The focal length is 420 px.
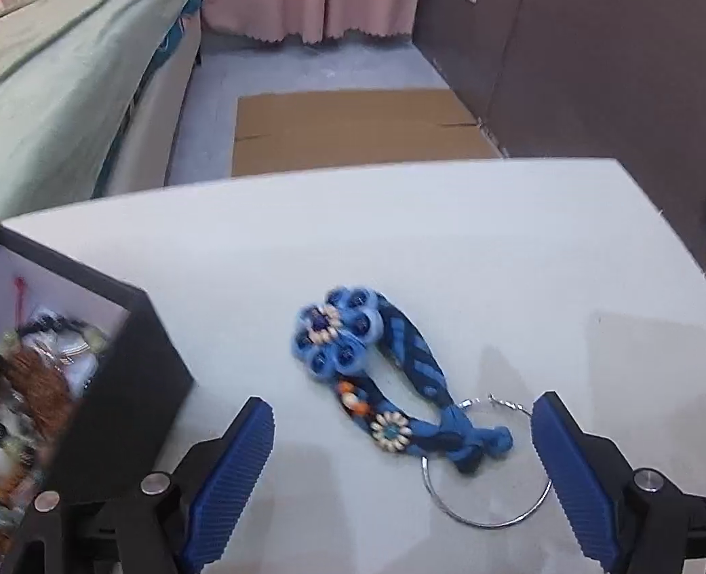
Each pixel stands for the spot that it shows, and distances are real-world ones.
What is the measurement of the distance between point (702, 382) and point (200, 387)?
0.237 m

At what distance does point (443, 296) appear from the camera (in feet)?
0.600

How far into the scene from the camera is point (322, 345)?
154 mm

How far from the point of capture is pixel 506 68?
0.925 meters

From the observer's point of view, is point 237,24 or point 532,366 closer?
point 532,366

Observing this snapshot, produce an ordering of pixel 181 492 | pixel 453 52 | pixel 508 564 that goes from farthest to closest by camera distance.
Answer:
pixel 453 52 > pixel 508 564 > pixel 181 492

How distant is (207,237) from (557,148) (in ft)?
2.780

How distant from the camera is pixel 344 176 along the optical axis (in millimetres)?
231

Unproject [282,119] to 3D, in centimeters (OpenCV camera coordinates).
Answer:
(-20.5, -46.2, 108.6)

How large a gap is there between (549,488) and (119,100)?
0.636 metres

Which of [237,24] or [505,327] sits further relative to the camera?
[237,24]

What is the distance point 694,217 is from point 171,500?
2.354 ft

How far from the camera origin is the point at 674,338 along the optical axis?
16.9cm

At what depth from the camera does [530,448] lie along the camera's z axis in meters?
0.140

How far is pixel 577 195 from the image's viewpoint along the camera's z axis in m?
0.233

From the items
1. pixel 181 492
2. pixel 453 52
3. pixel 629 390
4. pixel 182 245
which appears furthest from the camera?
pixel 453 52

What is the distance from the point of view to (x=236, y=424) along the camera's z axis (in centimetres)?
9.5

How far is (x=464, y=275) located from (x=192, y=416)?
134mm

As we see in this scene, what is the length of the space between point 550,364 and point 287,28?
1.573m

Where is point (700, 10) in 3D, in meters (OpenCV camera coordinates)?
(0.507, -0.428, 0.352)

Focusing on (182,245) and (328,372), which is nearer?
(328,372)

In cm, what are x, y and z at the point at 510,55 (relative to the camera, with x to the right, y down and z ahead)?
(38.6, -59.7, 89.2)

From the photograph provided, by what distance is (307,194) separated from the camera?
0.220 metres
